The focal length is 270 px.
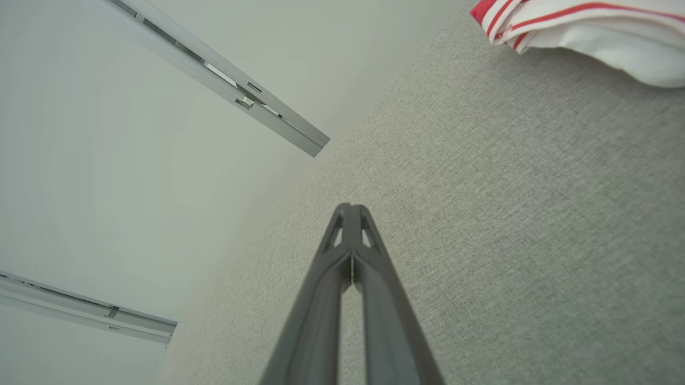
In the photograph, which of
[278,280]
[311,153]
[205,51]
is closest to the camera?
[278,280]

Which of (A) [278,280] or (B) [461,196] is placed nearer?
(B) [461,196]

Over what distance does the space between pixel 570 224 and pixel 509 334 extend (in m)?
0.061

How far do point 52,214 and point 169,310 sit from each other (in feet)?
1.691

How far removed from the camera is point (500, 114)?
0.190 m

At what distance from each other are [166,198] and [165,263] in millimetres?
273

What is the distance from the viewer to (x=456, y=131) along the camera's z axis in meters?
0.215

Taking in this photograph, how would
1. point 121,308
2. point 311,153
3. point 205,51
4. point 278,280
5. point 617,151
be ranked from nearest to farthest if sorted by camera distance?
point 617,151 → point 278,280 → point 205,51 → point 311,153 → point 121,308

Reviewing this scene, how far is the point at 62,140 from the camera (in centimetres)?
66.1

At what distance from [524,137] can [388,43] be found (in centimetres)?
55.0

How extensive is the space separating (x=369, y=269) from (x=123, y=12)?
767mm

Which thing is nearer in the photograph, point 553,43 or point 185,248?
point 553,43

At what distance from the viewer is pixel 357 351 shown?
0.189 m

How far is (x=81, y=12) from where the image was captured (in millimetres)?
526

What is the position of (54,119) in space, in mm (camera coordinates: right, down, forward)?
(-704, -179, 633)

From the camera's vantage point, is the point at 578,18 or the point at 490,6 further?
the point at 490,6

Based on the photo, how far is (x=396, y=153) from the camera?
10.24 inches

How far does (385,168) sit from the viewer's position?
0.261m

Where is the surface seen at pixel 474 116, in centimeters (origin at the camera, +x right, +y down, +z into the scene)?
(10.1, -5.9, 20.8)

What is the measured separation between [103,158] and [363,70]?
0.711 m

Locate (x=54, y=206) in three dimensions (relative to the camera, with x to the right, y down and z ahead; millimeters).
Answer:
(-830, 40, 753)

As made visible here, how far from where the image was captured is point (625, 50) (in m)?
0.124

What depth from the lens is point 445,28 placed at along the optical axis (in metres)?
0.321
